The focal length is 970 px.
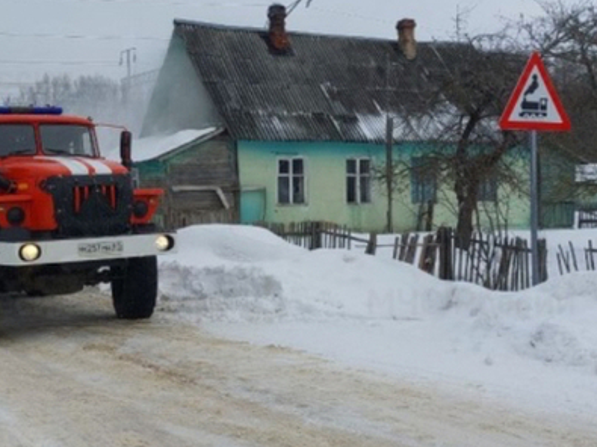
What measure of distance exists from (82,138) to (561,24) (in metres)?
8.53

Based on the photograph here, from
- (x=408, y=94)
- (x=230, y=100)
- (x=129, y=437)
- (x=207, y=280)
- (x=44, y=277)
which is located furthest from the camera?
(x=230, y=100)

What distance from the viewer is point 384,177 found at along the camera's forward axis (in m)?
22.5

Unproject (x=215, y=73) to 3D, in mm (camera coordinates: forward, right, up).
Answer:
(31500, -2723, 4926)

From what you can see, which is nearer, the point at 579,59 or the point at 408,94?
the point at 579,59

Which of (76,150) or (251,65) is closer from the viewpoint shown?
(76,150)

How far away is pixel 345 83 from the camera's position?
33.9 metres

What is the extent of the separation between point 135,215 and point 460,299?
3795mm

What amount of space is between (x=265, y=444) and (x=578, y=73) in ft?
35.9

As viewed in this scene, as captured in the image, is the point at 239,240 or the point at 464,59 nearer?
the point at 239,240

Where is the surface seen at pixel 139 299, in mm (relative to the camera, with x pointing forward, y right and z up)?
(11434, -1882, -904)

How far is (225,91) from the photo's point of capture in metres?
31.1

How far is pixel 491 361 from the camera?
8597mm

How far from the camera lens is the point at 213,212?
29.6m

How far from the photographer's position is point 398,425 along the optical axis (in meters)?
6.62

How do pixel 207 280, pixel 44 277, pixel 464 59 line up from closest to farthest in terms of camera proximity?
1. pixel 44 277
2. pixel 207 280
3. pixel 464 59

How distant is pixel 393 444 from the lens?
6.14 meters

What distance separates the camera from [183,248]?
593 inches

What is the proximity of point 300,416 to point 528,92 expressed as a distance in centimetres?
402

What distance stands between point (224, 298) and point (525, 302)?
4.43 metres

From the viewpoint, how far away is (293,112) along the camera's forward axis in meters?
31.9

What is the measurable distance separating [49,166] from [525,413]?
20.1 feet

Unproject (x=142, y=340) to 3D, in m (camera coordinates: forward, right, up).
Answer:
(10.19, -1.64, -1.23)
